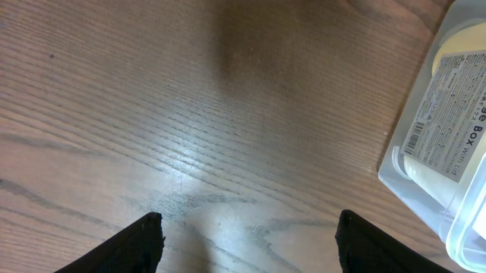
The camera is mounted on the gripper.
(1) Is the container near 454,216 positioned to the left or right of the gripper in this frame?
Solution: right
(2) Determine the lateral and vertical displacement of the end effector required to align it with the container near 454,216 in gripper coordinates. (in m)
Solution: 0.124 metres to the right, 0.032 metres down
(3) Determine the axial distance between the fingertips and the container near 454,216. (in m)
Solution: 0.039 metres
